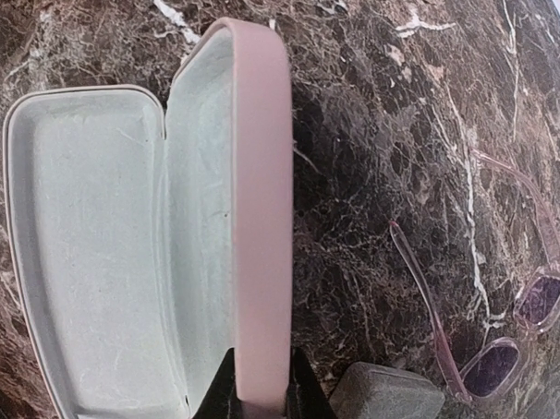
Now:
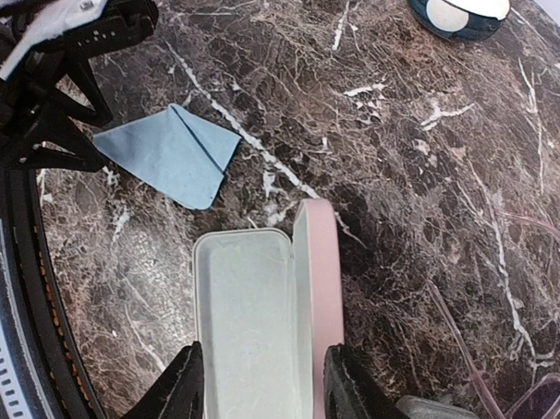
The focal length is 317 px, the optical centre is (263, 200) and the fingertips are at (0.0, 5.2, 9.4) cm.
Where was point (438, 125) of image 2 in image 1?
[415, 35]
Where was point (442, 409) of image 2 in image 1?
[402, 381]
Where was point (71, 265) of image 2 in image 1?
out of view
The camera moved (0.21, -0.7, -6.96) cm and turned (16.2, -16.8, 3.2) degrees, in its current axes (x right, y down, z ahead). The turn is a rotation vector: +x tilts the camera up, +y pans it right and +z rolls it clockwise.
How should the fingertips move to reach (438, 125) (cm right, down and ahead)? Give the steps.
Same point in image 1: (415, 35)
Lens distortion: significant, but it mostly cancels in the depth
Without the rotation = (415, 35) rotated by (-16.2, 16.8, -3.2) degrees = (516, 105)
Disparity in x = 516 − 438 = 78 px
Pixels from centre = 516 − 263 = 253 px
Depth = (focal length × move right − pixels from centre × move ahead) / disparity = (317 × 0.21 − 253 × (-6.96)) / 78 = (66.57 − (-1760.88)) / 78 = 1827.45 / 78 = 23.4 cm
Right of the camera ≈ 14.7 cm
Down from the camera ≈ -6.3 cm
Offset = (right, down, depth) − fingertips = (14.7, -6.3, 23.4) − (0.0, 5.2, 9.4) = (14.7, -11.5, 14.0) cm
If I closed now, would that point be between the fingertips? no
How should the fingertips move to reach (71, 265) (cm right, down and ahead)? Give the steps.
Same point in image 1: out of view, so can't triangulate
Estimated depth ≈ 23.3 cm
Right of the camera ≈ -16.3 cm
Down from the camera ≈ 5.6 cm
Offset = (right, down, depth) − fingertips = (-16.3, 5.6, 23.3) − (0.0, 5.2, 9.4) = (-16.3, 0.4, 13.9) cm
If I closed now, would that point be between the fingertips? no
